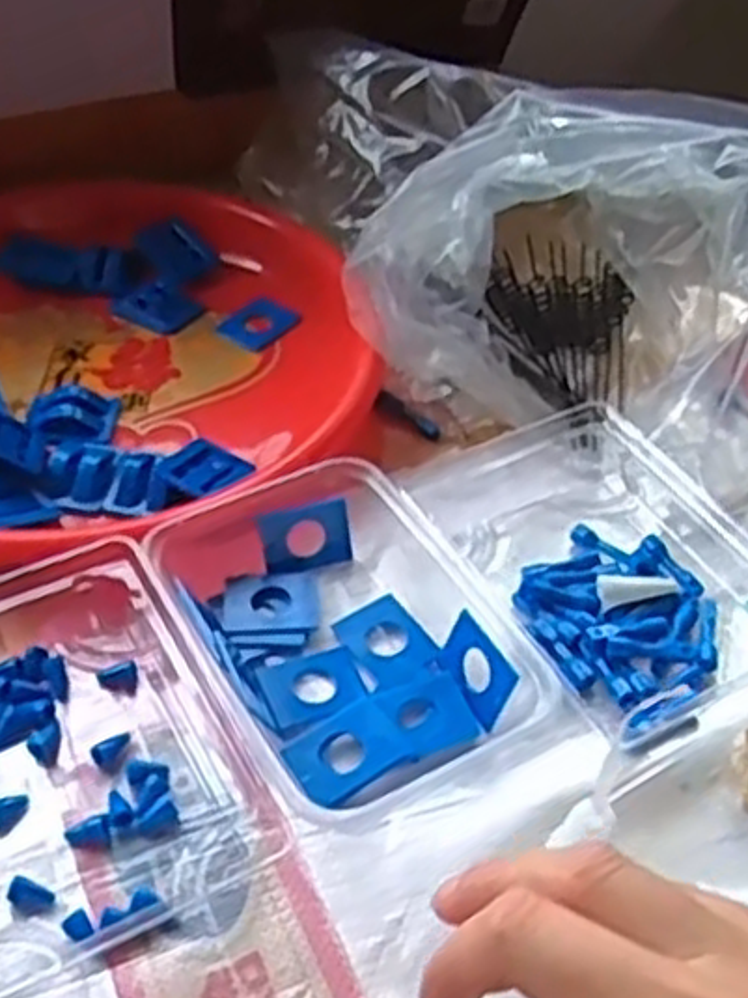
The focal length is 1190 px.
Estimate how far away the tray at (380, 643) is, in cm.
49.4
